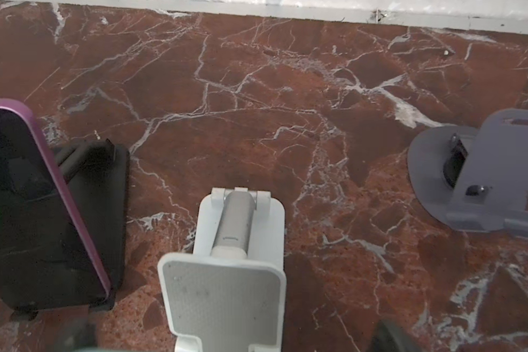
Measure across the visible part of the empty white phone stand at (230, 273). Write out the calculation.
Physical span ≈ 6.5 cm
Edges: (157, 270), (286, 276)
Apparent span = sqrt((286 - 157)^2 + (276 - 270)^2) = 129 px
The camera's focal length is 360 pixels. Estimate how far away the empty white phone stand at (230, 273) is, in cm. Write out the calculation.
Distance from the camera = focal length * physical span / apparent span = 360 * 6.5 / 129 = 18.1 cm
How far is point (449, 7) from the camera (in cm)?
38.5
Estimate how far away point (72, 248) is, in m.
0.216
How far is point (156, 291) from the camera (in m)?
0.264
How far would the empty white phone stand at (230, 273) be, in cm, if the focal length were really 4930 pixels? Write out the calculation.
Distance from the camera = focal length * physical span / apparent span = 4930 * 6.5 / 129 = 248.4 cm
